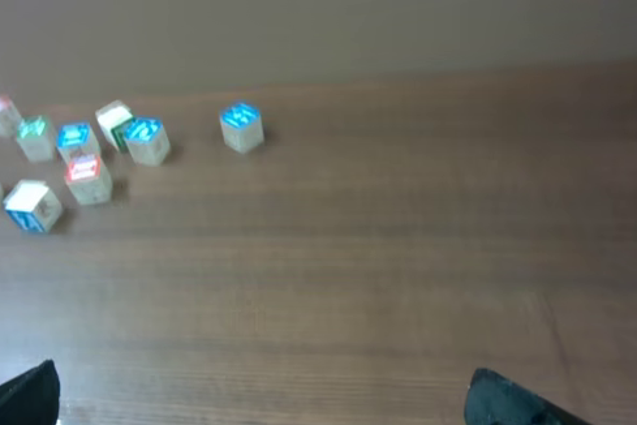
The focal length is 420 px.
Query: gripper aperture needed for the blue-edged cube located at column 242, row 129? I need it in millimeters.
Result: About 38 mm
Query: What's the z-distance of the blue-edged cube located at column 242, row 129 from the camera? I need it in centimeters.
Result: About 40.3 cm
